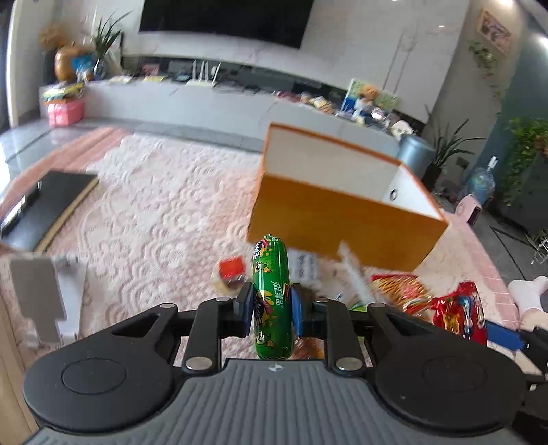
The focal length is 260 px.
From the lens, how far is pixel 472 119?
5.321 feet

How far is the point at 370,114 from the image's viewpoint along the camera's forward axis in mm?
1618

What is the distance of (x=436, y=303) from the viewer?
0.565 feet

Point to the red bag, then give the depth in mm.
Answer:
[460,315], 153 mm

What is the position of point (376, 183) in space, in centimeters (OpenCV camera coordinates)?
(21.8, -9.8, 51.6)

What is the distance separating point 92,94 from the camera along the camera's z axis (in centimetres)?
136.2

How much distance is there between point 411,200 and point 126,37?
221.6 cm

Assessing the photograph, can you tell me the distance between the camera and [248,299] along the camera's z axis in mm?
116

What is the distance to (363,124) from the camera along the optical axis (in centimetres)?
159.2

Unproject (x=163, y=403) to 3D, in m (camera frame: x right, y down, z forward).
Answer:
(-0.026, 0.040, 0.045)

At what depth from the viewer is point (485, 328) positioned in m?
0.153

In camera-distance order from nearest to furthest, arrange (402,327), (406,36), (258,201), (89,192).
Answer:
(402,327) < (258,201) < (89,192) < (406,36)

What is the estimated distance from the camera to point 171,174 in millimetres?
440

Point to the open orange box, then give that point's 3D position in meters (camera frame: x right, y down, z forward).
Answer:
[343,219], at (0.086, -0.013, 0.319)

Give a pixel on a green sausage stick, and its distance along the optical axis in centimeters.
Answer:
(272, 274), 14.3 centimeters

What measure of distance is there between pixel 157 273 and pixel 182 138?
4.697ft

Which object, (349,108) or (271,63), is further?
(349,108)

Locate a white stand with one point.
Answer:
(45,298)

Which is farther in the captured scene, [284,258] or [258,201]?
[258,201]

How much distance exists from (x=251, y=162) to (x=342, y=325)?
1.625 ft

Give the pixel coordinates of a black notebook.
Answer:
(45, 209)

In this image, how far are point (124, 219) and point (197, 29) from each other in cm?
167.8
